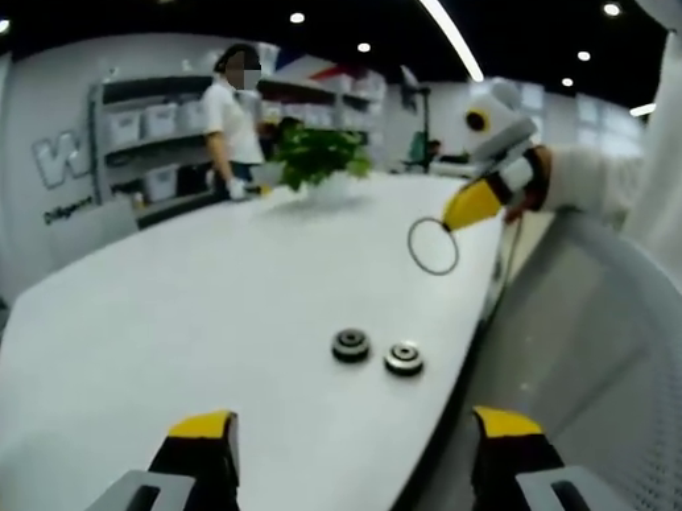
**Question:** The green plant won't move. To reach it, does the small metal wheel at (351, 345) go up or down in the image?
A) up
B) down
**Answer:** A) up

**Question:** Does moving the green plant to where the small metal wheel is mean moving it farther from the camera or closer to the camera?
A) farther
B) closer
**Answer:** B) closer

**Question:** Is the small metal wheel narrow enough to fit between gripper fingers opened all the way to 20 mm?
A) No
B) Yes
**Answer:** A) No

